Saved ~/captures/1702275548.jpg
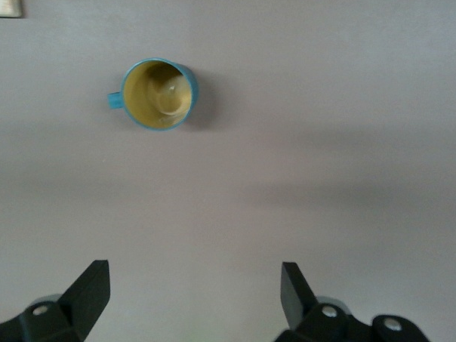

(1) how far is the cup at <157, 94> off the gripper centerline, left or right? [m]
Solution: left by 0.073 m
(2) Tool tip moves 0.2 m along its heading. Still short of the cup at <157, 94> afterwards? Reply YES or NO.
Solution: YES
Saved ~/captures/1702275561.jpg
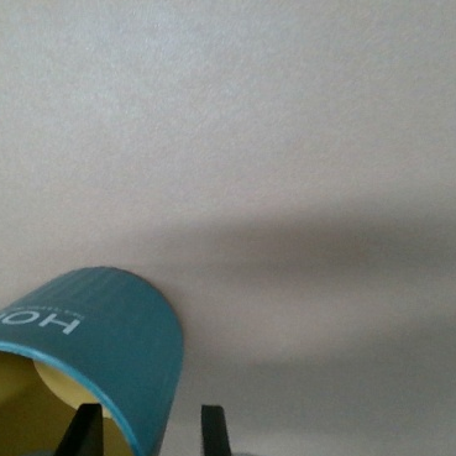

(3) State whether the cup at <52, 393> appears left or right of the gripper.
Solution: left
